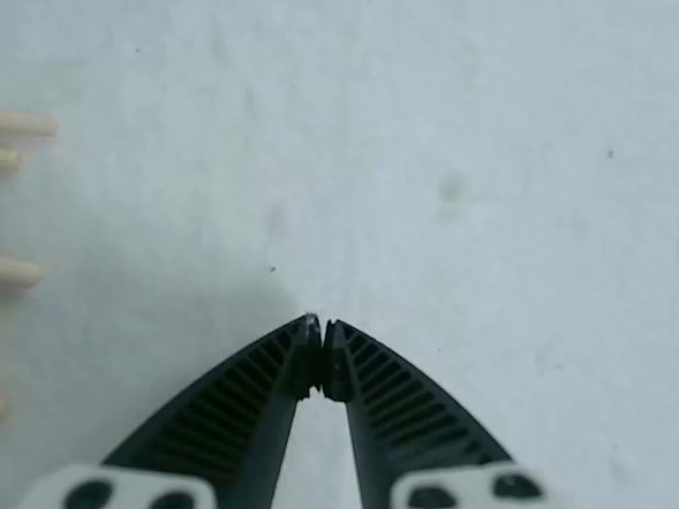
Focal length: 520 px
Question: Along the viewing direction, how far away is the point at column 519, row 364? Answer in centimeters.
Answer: 19.9

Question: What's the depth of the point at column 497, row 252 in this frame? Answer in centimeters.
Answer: 19.2

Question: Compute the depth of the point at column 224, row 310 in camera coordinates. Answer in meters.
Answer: 0.162

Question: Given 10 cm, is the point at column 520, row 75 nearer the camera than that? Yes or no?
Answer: No

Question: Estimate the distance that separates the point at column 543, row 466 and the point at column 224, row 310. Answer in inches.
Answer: 5.3

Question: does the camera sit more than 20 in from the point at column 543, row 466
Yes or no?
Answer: No

